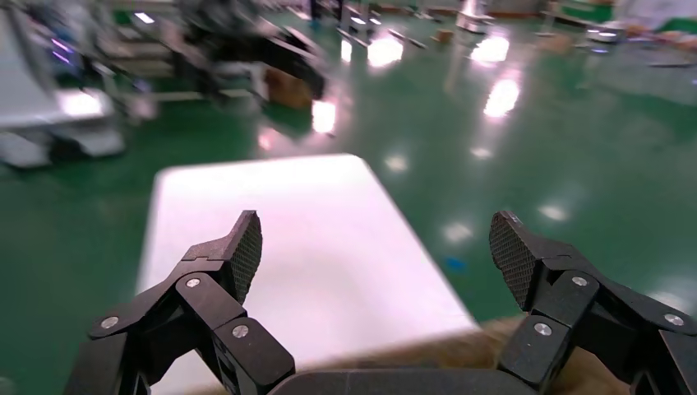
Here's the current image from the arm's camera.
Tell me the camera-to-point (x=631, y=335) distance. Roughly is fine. 9 cm.
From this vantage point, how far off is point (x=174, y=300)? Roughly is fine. 10 cm.
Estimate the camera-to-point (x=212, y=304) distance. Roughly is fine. 9 cm.
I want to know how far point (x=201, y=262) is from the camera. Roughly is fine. 11 cm.
